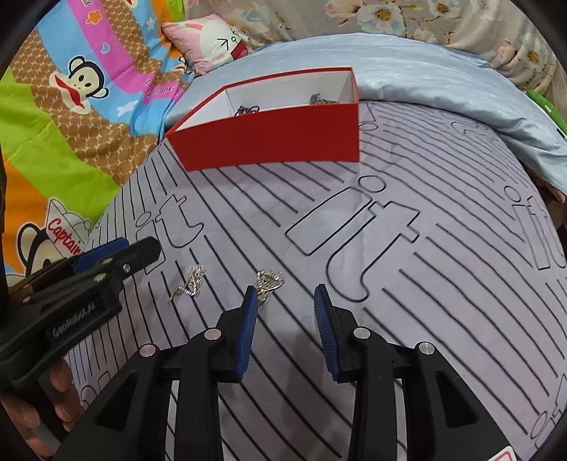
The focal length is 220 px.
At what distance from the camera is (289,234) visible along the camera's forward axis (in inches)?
6.83

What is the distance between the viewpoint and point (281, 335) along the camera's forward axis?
0.132 meters

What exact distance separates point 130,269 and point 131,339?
3.53 inches

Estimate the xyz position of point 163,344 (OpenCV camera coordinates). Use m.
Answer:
(-0.097, 0.085, 0.142)

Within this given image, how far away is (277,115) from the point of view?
0.596 ft

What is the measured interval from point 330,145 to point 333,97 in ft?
0.578

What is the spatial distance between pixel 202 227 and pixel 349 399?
18.8 cm

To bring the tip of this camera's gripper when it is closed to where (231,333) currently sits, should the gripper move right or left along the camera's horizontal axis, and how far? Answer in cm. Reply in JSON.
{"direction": "left", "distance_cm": 2.2}

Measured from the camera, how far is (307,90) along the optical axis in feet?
0.987

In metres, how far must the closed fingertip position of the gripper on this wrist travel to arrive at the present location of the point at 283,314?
0.018

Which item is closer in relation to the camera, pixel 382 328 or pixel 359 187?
pixel 382 328

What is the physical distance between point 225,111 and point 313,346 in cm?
38.1

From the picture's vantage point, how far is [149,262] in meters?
0.132

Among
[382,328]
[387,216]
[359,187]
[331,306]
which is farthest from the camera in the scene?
[359,187]

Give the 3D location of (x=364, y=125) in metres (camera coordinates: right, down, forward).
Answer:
(0.104, -0.149, 0.249)

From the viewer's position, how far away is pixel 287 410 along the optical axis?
10.3 centimetres

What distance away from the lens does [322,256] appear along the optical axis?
6.17 inches

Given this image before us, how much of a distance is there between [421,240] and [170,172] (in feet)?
1.072

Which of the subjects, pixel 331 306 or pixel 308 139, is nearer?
pixel 331 306

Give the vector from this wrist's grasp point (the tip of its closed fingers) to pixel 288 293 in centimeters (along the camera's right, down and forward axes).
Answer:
(0.2, 0.1, 1.8)

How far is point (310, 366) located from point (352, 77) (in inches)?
13.57

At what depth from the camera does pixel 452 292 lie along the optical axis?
0.377ft

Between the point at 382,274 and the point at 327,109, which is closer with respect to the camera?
the point at 382,274

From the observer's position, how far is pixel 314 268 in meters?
0.153

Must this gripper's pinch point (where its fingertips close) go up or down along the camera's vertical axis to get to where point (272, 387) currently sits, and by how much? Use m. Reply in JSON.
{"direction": "down", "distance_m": 0.056}

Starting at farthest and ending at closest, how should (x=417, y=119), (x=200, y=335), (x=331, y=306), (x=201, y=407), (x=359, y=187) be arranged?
1. (x=417, y=119)
2. (x=359, y=187)
3. (x=331, y=306)
4. (x=200, y=335)
5. (x=201, y=407)

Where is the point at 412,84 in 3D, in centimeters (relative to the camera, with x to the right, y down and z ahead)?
(21.1, -25.6, 25.1)
